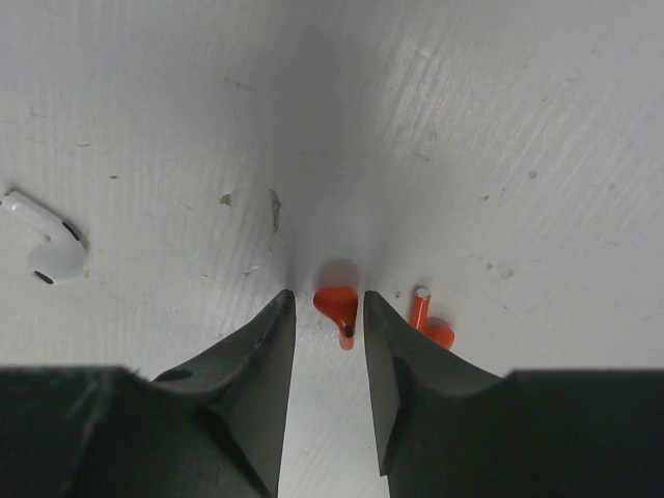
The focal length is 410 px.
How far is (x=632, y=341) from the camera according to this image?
0.17 metres

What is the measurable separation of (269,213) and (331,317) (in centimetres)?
4.6

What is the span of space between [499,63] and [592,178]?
0.05 m

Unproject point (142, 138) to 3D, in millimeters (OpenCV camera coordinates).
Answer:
(-58, -34, 121)

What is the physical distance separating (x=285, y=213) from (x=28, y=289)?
0.10m

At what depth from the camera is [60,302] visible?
151mm

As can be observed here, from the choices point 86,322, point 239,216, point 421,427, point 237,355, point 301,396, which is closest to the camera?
point 421,427

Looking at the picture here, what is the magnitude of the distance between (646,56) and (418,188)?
0.07 m

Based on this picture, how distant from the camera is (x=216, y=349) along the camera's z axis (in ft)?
0.30

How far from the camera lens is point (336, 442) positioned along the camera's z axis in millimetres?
204

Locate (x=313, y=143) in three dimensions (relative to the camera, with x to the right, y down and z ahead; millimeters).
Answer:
(-6, -33, 124)

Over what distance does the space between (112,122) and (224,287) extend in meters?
0.07

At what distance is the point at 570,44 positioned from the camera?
11.2 cm

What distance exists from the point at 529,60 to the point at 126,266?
14.6 cm

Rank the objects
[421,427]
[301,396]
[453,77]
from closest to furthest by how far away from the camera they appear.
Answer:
[421,427], [453,77], [301,396]

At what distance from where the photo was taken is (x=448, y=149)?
0.13 meters

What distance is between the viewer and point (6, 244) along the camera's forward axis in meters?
0.14

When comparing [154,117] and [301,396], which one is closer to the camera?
[154,117]

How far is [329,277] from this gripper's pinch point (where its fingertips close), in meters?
0.008

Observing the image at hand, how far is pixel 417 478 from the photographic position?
0.227 ft

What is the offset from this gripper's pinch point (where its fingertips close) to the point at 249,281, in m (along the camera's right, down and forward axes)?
(-0.030, -0.007, 0.000)

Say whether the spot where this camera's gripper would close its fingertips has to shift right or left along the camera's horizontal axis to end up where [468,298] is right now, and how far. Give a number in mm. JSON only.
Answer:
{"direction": "right", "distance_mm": 54}

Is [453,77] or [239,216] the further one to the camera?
[239,216]

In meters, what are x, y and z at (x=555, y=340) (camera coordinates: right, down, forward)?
(0.095, 0.038, 0.172)

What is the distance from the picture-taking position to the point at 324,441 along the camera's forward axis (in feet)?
0.67

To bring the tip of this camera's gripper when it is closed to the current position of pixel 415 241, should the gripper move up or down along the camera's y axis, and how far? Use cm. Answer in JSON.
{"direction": "up", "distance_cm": 2.1}
